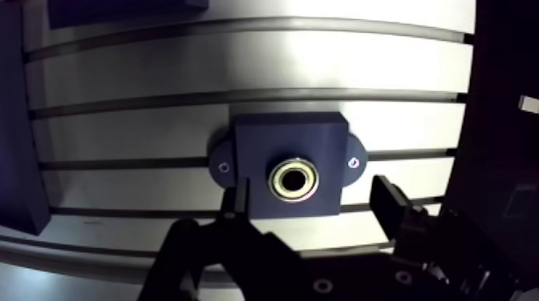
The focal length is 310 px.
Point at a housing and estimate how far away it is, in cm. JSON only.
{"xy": [289, 132], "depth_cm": 19.7}
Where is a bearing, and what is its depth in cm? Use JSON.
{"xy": [294, 179], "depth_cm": 21.1}
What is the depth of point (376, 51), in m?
0.20
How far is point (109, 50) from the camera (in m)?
0.19
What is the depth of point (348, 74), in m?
0.20
